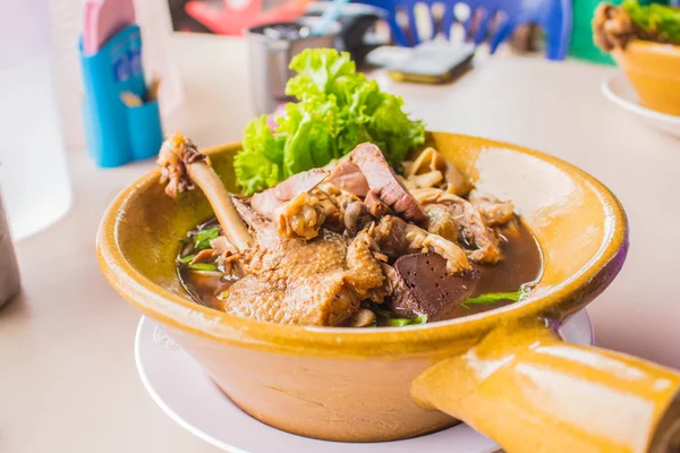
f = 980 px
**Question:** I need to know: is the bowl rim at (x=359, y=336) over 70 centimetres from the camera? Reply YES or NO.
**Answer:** NO

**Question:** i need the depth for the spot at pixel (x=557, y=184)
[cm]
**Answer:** 42.1

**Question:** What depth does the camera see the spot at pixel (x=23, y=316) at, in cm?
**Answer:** 42.6

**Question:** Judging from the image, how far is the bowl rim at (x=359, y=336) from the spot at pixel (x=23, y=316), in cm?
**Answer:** 19.1

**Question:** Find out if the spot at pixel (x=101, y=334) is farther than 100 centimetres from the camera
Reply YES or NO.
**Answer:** NO

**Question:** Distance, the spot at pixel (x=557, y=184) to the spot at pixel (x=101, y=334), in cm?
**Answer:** 20.5

